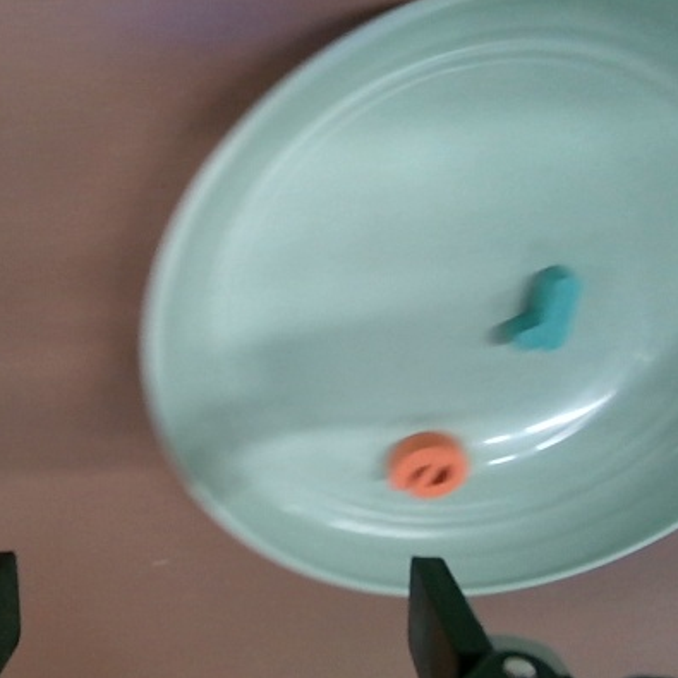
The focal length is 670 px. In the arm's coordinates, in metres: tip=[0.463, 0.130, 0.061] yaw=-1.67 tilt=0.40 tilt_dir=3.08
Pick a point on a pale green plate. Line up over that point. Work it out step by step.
Pale green plate: pixel (599, 121)
Spot straight below the gripper: (223, 437)
Error right in the image ≈ 0.101 m
Error up in the image ≈ 0.093 m
Image right, in the arm's axes = (cos(yaw), sin(yaw)) = (cos(-1.67), sin(-1.67)) = (-0.099, -0.995)
Image up, in the arm's axes = (-sin(yaw), cos(yaw)) = (0.995, -0.099)
Move = error right × image right + error up × image up = 0.101 × (-0.099, -0.995) + 0.093 × (0.995, -0.099) = (0.083, -0.110) m
New position = tip + move = (0.463, 0.130) + (0.083, -0.110) = (0.546, 0.020) m
Length of the move = √(0.083² + (-0.110)²) = 0.138 m
Lined up before the move (within 0.02 m)? 0.138 ≥ 0.02, so no
